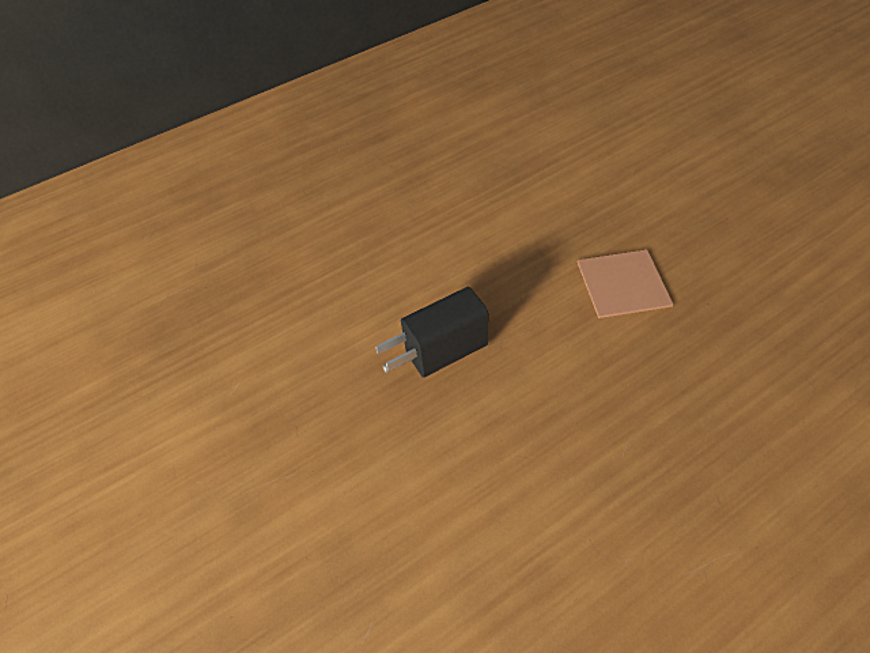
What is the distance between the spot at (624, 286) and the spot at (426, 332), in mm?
136 mm
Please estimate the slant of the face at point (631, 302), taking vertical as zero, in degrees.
89 degrees
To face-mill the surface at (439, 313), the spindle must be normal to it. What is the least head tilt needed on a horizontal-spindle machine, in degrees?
90 degrees
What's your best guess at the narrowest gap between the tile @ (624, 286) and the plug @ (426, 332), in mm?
70 mm
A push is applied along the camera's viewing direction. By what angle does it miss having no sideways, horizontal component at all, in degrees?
36 degrees
